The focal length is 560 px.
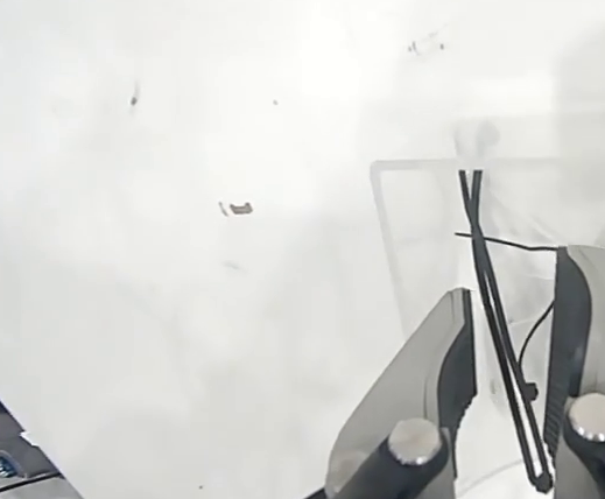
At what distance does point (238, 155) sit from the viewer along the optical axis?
0.594 feet

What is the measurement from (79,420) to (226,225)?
156mm

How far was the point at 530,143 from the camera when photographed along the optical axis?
0.131 metres

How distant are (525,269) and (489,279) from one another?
1.0cm

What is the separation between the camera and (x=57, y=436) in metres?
0.314

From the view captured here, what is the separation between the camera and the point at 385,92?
147mm

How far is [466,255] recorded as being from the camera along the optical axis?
152 millimetres

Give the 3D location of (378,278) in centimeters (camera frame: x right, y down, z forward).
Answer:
(2.4, 0.9, 17.1)

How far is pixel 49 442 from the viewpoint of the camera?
0.322 meters

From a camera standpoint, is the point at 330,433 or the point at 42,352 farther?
the point at 42,352

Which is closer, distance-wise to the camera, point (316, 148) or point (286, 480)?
point (316, 148)

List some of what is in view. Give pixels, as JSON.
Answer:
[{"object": "thin black zip tie", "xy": [497, 310]}]

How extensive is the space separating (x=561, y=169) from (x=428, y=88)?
39mm

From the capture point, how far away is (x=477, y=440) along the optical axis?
17.5 cm

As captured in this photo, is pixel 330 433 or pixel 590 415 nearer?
pixel 590 415

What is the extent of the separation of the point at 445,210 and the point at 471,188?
0.033 feet

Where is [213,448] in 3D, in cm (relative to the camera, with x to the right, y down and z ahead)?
(-3.6, 8.5, 25.3)

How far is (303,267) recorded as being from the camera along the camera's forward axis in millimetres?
185
